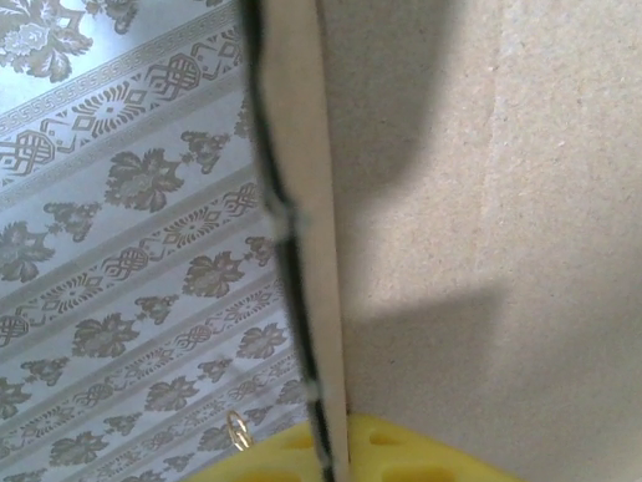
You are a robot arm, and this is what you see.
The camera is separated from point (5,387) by 52.2 cm.
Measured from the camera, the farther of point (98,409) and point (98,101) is point (98,409).
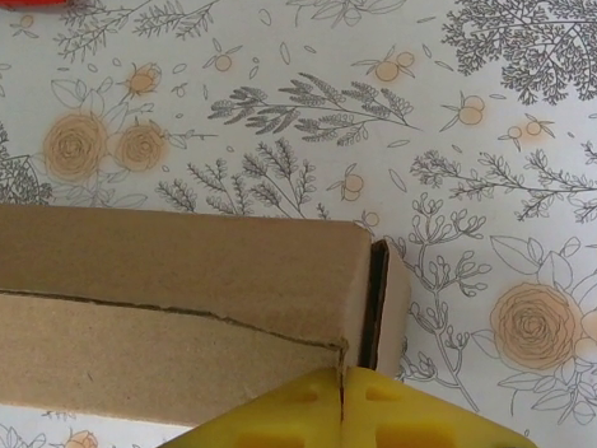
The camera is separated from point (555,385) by 21.6 cm.
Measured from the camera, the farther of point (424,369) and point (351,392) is point (424,369).
